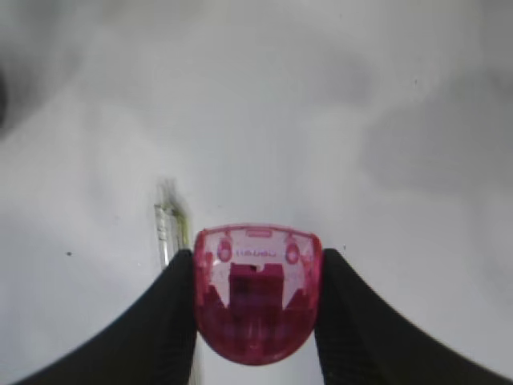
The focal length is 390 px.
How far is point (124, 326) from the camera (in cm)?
7.8
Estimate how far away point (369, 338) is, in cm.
7.2
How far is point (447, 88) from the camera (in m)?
0.204
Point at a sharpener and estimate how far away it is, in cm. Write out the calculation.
Location: (256, 291)
Edges: (258, 224), (258, 365)
Apparent size = 365 - 224 = 141 px
Physical size ≈ 4.0 cm
Distance from the camera = focal length × physical size / apparent size = 390 × 4.0 / 141 = 11.1 cm
